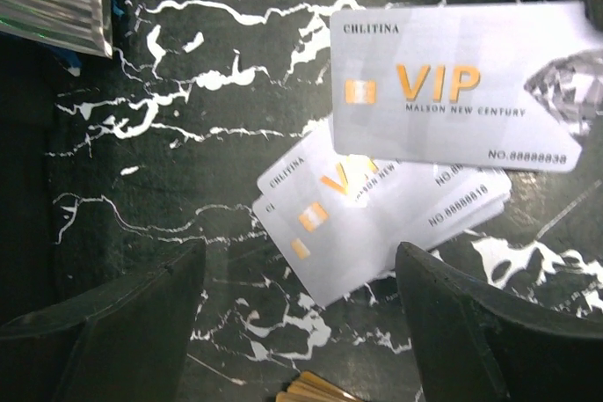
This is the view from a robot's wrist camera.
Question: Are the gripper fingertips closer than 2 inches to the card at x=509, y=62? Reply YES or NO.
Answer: NO

